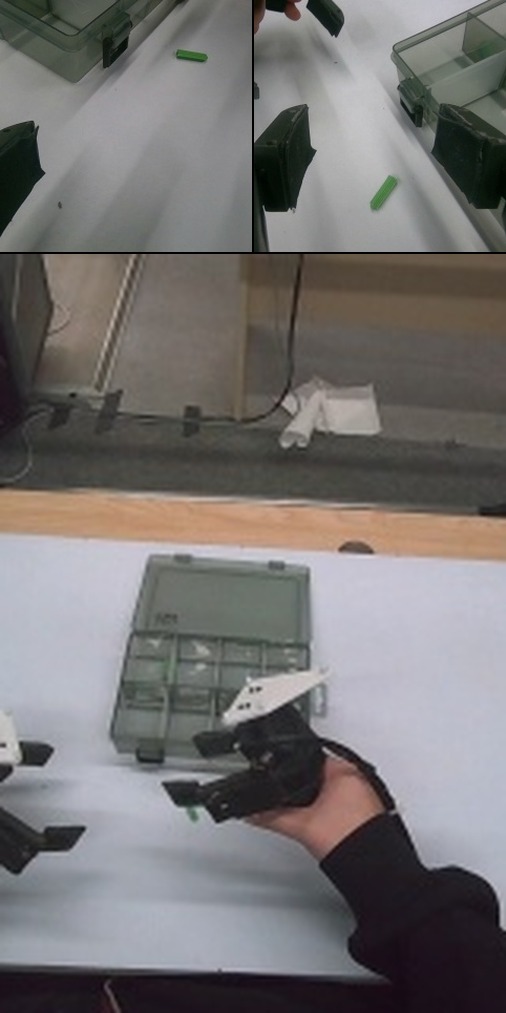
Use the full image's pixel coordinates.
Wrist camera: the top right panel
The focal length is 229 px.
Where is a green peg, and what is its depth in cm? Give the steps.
Location: (383, 192)
Endpoints: (372, 209), (395, 176)
Size in pixels = √((395 - 372)² + (209 - 176)²) = 40 px
Real size ≈ 2.6 cm
Distance from the camera = focal length · real size / size in pixels = 229 · 2.6 / 40 = 14.9 cm
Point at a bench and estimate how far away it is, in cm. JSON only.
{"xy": [355, 105], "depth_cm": 20.3}
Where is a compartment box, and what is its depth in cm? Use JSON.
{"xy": [490, 67], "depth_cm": 14.9}
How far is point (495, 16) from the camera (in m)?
0.181
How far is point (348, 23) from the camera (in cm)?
27.3
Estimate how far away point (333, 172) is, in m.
0.174
